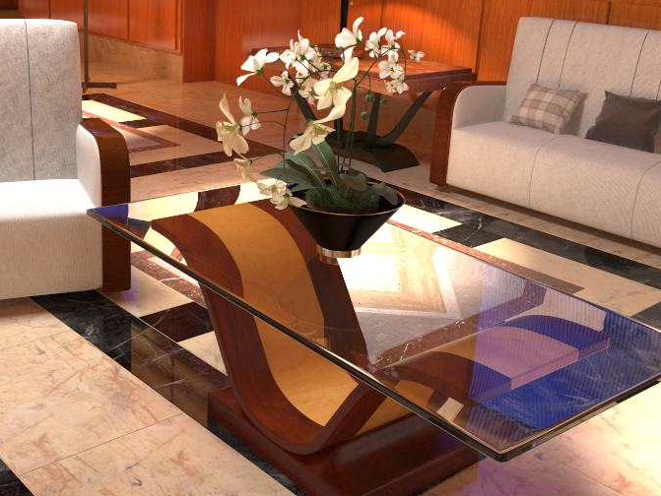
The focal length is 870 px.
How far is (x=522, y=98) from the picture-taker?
475 cm

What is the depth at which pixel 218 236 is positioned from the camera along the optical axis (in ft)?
8.02

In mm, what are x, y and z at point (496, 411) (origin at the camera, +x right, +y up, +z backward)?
(303, -298, -1658)

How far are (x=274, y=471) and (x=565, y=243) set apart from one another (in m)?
2.28

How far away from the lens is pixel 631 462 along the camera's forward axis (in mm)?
2447

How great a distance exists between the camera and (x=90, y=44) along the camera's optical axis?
8642mm

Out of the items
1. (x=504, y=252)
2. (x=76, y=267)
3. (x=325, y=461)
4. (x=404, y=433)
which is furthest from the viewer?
(x=504, y=252)

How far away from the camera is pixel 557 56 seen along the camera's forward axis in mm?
4582

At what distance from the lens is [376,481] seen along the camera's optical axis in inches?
84.9

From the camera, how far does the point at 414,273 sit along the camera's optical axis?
2282mm

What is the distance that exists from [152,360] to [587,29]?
9.62 ft

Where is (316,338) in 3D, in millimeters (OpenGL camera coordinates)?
(-31, -191, -1888)

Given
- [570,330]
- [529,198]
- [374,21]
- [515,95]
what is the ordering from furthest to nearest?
[374,21] → [515,95] → [529,198] → [570,330]

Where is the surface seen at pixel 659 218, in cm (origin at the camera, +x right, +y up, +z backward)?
(142, 13, -389)

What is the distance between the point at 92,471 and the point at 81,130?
1488mm

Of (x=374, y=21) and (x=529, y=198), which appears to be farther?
(x=374, y=21)

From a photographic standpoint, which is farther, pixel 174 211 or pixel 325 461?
pixel 174 211

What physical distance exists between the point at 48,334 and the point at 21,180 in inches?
27.0

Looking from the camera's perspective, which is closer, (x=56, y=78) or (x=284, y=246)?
(x=284, y=246)

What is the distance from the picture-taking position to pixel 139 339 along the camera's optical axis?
9.52 ft

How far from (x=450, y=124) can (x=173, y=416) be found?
2643 millimetres

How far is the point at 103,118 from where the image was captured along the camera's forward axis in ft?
19.8

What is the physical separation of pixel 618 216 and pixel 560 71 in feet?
3.12
